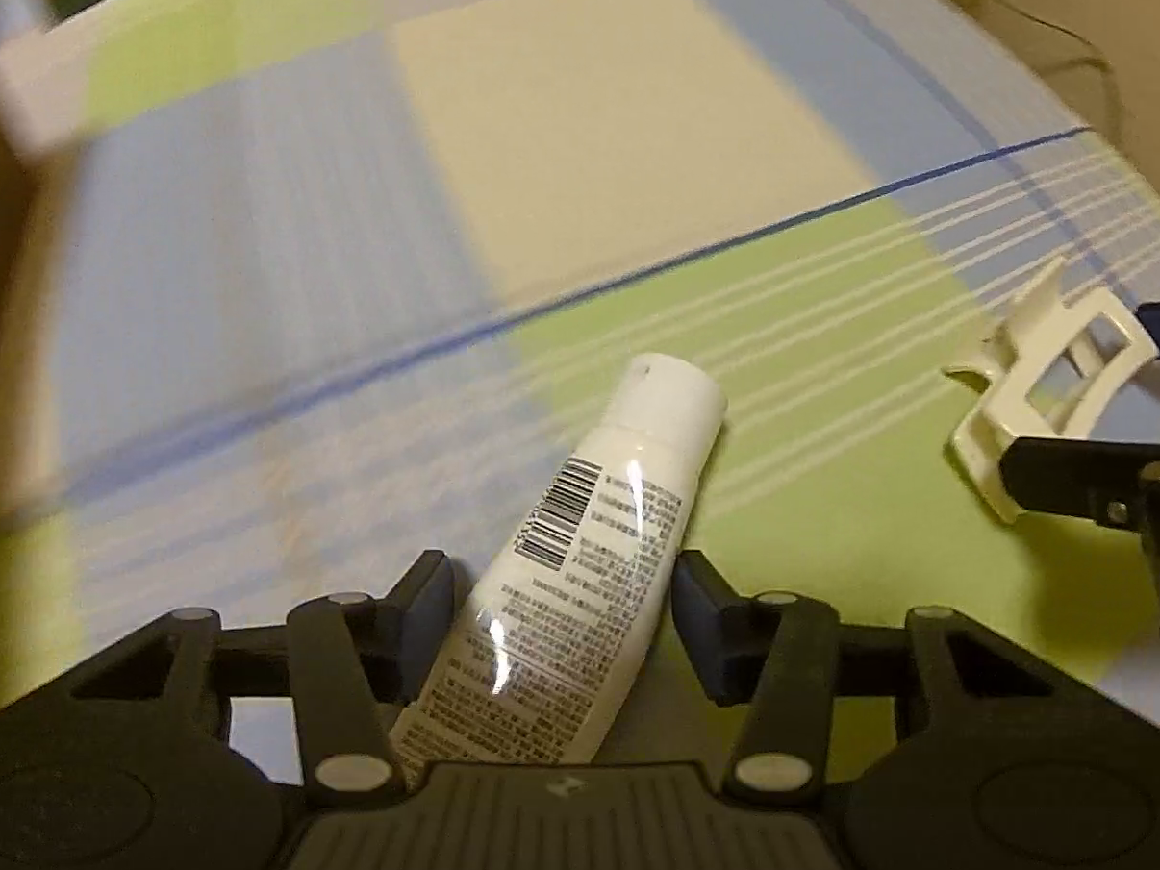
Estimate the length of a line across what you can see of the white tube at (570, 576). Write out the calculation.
Actual size ≈ 3.5 cm
Endpoints: (509, 540), (656, 628)
Size in pixels = √((656 - 509)² + (628 - 540)²) = 171 px
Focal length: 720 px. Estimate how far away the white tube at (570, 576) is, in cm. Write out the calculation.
Depth = focal length × actual size / size in pixels = 720 × 3.5 / 171 = 14.7 cm
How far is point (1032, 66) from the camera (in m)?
0.659
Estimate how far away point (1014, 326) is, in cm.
16.2
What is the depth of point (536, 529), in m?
0.145
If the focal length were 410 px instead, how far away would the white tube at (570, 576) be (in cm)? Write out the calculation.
Depth = focal length × actual size / size in pixels = 410 × 3.5 / 171 = 8.4 cm
